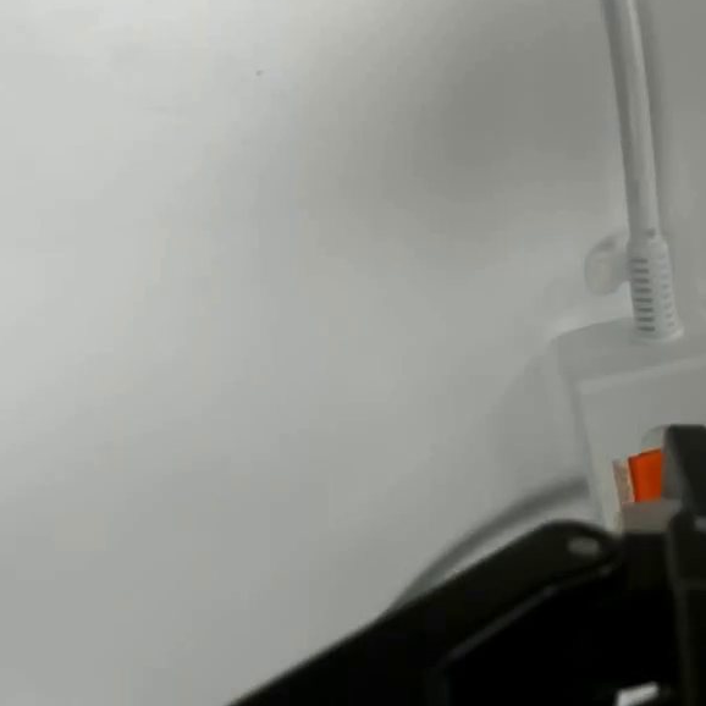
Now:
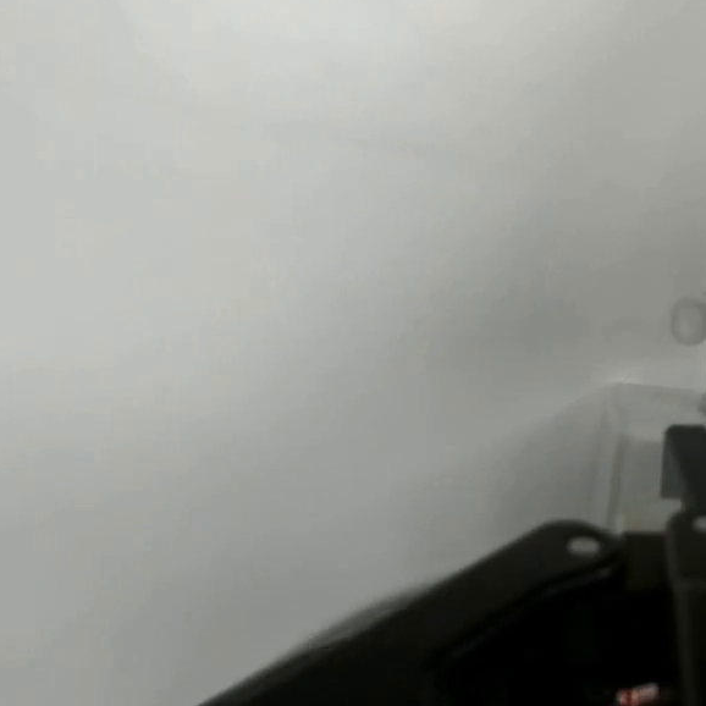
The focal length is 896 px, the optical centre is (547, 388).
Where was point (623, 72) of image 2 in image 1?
[472, 80]
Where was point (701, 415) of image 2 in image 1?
[635, 348]
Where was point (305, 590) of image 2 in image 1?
[367, 572]
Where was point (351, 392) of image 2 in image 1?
[343, 413]
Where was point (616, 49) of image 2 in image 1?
[458, 62]
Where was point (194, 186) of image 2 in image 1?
[152, 294]
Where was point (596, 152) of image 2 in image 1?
[473, 154]
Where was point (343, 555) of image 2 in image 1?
[386, 537]
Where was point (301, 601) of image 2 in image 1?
[366, 582]
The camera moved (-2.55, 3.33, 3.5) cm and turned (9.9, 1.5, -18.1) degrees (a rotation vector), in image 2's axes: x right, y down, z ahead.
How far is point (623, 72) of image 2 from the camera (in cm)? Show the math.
In image 1: (472, 80)
Lens distortion: small
Without the rotation = (472, 80) rotated by (-9.9, -1.5, 18.1) degrees = (524, 231)
Parallax in y = 231 - 72 = 159 px
Pixels from centre = 231 - 388 = -157 px
Depth = (focal length * move down - pixels from centre * move ahead) / parallax = (896 * 3.33 - (-157) * 3.5) / 159 = (2983.68 - (-549.5)) / 159 = 3533.18 / 159 = 22.2 cm
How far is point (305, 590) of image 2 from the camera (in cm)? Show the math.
In image 1: (367, 572)
Lens distortion: small
Without the rotation = (367, 572) rotated by (-9.9, -1.5, 18.1) degrees = (258, 666)
Parallax in y = 666 - 590 = 76 px
Pixels from centre = 666 - 388 = 278 px
Depth = (focal length * move down - pixels from centre * move ahead) / parallax = (896 * 3.33 - 278 * 3.5) / 76 = (2983.68 - 973) / 76 = 2010.68 / 76 = 26.5 cm
